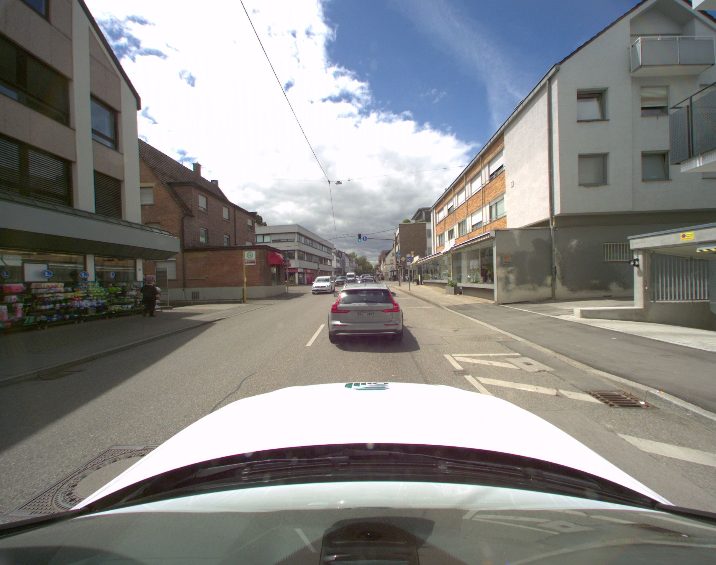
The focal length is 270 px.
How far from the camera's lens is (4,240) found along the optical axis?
7449mm

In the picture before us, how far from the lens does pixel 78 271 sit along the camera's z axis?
1028 cm

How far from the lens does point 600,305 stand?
10.1 m

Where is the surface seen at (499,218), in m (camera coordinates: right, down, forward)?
(8.81, -3.97, 17.30)

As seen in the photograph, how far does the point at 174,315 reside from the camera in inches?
476

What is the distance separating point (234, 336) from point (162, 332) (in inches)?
105

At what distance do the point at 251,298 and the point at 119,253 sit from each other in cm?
1071

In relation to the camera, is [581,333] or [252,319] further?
[252,319]

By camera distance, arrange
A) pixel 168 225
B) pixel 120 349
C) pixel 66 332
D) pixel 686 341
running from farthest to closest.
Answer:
1. pixel 168 225
2. pixel 66 332
3. pixel 120 349
4. pixel 686 341

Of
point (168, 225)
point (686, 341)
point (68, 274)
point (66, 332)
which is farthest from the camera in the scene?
point (168, 225)

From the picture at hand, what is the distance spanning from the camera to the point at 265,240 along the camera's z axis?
56201 millimetres

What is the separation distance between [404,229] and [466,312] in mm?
41022

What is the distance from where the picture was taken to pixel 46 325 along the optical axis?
8445mm

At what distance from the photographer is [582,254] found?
1210 cm

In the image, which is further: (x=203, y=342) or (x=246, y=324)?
(x=246, y=324)

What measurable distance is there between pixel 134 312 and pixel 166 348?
7.01 meters

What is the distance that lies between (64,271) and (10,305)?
8.70ft

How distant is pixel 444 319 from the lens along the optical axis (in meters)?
9.80

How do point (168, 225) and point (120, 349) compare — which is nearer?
point (120, 349)

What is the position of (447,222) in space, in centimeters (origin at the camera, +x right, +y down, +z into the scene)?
(905, -617, 2875)

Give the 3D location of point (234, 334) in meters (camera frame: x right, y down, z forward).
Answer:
(-3.94, 1.61, 8.22)

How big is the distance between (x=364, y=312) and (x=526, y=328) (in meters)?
4.74

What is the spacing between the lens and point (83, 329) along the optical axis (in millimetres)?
8695
